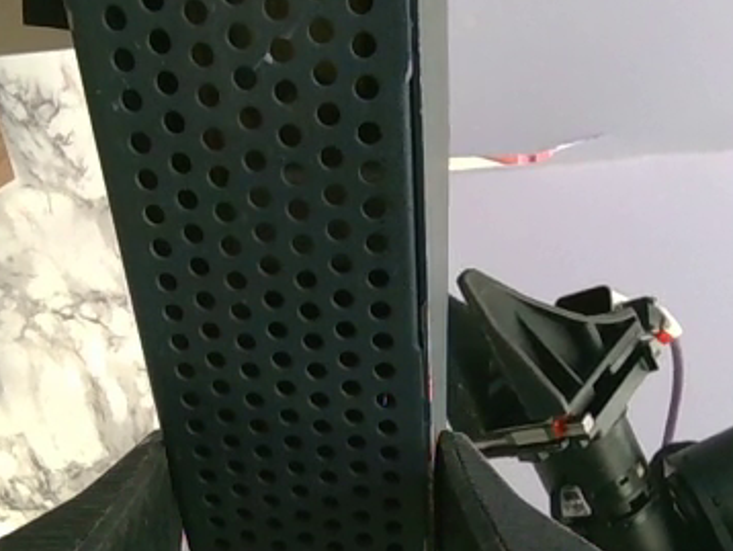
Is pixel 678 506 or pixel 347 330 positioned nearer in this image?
pixel 347 330

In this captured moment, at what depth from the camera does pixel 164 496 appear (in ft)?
0.390

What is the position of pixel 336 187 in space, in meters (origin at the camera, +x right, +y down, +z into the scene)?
(-0.004, -0.012, 0.109)

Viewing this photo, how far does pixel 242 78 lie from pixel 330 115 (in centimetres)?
1.2

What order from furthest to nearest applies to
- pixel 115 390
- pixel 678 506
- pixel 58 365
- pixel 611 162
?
pixel 611 162
pixel 115 390
pixel 58 365
pixel 678 506

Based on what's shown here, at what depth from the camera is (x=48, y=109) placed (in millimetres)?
621

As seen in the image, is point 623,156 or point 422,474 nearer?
point 422,474

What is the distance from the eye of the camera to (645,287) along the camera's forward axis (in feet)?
2.849

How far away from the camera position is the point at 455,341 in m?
0.411

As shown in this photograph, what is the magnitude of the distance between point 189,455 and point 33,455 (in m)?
0.485

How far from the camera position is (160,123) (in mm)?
107

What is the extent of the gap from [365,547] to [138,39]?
8.7cm

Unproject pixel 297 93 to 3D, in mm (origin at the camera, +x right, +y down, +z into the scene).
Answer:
(-9, -23, 103)

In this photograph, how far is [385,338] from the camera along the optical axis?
0.385 feet

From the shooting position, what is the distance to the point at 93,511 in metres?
0.100

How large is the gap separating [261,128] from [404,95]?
1.9cm

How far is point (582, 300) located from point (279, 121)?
1.419 ft

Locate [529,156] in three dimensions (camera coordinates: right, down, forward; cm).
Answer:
(18.7, -13.5, 94.4)

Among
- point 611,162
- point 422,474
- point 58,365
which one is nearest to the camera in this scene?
point 422,474

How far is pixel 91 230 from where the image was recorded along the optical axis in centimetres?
67.0

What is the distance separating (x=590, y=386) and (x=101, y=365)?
0.432 m

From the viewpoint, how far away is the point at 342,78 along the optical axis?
102 mm

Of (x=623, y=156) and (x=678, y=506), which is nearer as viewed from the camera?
(x=678, y=506)
